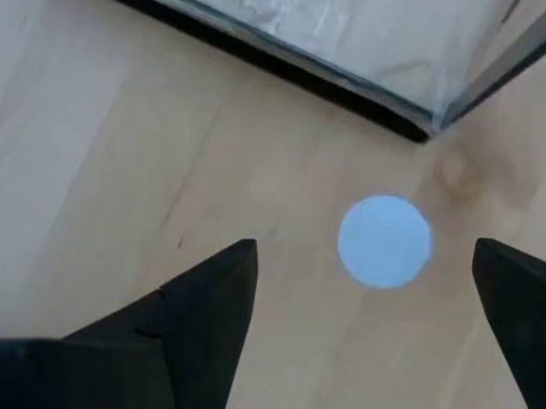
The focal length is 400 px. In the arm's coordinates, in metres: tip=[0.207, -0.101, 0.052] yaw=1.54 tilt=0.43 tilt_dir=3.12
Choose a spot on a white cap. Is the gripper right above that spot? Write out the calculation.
White cap: at (384, 241)
Going straight down, the gripper lands at: (361, 259)
Error right in the picture ≈ 0.006 m
Error up in the picture ≈ 0.005 m
Picture right, in the arm's axes = (cos(yaw), sin(yaw)) = (cos(1.54), sin(1.54)) = (0.031, 1.000)
Picture up, in the arm's axes = (-sin(yaw), cos(yaw)) = (-1.000, 0.031)
Move = error right × picture right + error up × picture up = 0.006 × (0.031, 1.000) + 0.005 × (-1.000, 0.031) = (-0.005, 0.006) m
Goal = tip + move = (0.207, -0.101) + (-0.005, 0.006) = (0.202, -0.095) m
Length of the move = √((-0.005)² + 0.006²) = 0.008 m
Lined up (within 0.02 m)? 0.008 < 0.02, so yes
